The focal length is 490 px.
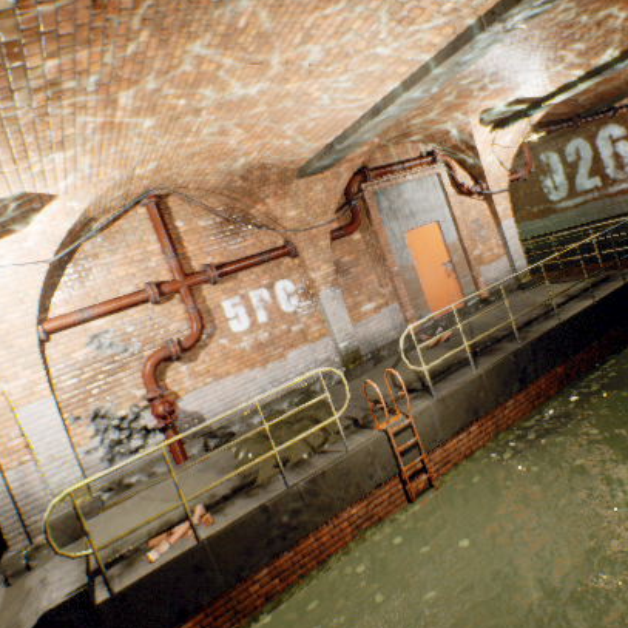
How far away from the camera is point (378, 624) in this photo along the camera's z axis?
24.7ft

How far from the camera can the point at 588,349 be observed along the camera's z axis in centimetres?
979

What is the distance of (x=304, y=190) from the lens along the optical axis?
29.4ft

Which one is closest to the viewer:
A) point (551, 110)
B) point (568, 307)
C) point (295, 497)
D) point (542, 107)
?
point (295, 497)

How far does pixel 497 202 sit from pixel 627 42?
4856 mm

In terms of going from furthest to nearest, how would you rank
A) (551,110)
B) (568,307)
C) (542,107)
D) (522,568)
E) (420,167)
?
(551,110) → (420,167) → (568,307) → (542,107) → (522,568)

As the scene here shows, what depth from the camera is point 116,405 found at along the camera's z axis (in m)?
8.45

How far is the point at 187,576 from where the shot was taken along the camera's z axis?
6489 mm

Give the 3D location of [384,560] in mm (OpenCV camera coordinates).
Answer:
(1128, 3674, 7616)

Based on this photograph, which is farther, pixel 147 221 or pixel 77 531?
pixel 147 221

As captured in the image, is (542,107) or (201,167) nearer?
(201,167)

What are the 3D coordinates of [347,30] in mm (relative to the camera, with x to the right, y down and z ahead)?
(328, -2616, 4354)

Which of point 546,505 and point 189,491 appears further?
point 546,505

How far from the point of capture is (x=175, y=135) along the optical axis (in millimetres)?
6037

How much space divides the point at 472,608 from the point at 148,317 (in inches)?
283

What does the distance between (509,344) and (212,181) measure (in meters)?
6.30

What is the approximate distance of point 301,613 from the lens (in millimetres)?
7076

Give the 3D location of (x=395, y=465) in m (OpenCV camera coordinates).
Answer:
(1.32, 2.31, 7.71)

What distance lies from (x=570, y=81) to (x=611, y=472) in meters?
7.98

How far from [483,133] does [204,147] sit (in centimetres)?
673

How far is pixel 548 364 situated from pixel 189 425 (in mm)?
6689

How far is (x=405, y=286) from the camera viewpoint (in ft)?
34.9

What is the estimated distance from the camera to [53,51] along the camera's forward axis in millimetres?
3434
